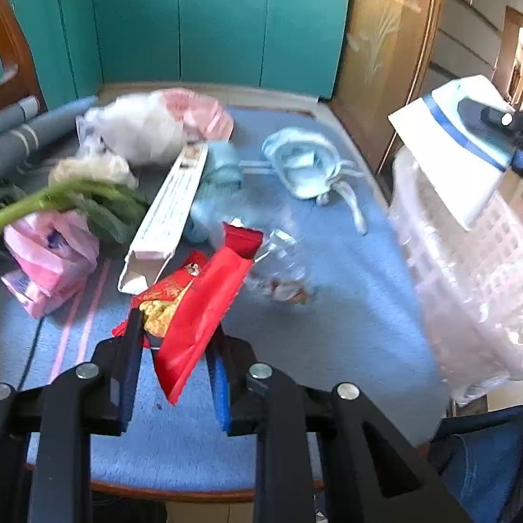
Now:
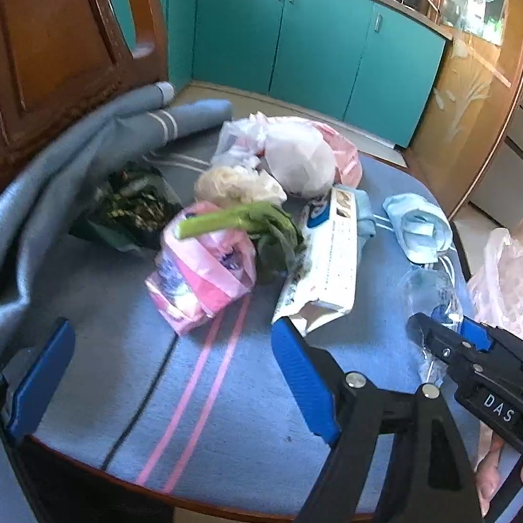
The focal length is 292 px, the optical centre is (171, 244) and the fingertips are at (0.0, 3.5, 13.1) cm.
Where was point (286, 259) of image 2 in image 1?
[108, 226]
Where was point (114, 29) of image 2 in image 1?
out of view
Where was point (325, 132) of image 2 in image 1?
[177, 97]
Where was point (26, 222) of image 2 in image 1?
out of view
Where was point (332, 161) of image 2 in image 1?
[174, 123]
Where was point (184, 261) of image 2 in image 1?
[16, 251]
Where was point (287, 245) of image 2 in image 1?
[103, 213]
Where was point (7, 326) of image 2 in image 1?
out of view
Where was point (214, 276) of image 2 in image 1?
[38, 258]
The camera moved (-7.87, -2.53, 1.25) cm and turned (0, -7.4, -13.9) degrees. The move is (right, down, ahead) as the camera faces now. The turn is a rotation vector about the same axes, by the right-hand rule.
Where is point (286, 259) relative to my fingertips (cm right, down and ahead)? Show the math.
In image 1: (108, 226)
Lens distortion: small
Corrected for the turn = (108, 226) rotated by (0, 7.4, 13.9) degrees = (152, 216)
Parallax in x = 152 - 286 = -134 px
Pixels from centre = 152 - 171 = -19 px
Depth = (focal length * move right - pixels from centre * move ahead) / parallax = (292 * (-7.87) - (-19) * 1.25) / (-134) = (-2298.04 - (-23.75)) / (-134) = -2274.29 / (-134) = 17.0 cm
Right of the camera ~ 7.1 cm
Down from the camera ~ 0.9 cm
Offset = (right, down, depth) - fingertips = (7.1, 0.9, 17.0) - (0.0, 3.5, 13.1) = (7.1, -2.6, 3.9) cm
If I closed now, would that point be between the fingertips? no
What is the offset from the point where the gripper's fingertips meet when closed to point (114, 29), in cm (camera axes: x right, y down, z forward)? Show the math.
In image 1: out of view, so can't triangulate
Depth by eye ~ 21.6 cm
Right of the camera ~ -5.4 cm
Down from the camera ~ -20.2 cm
Offset = (right, down, depth) - fingertips = (-5.4, -20.2, 21.6) - (0.0, 3.5, 13.1) = (-5.4, -23.7, 8.5) cm
If I closed now, would that point be between the fingertips? no
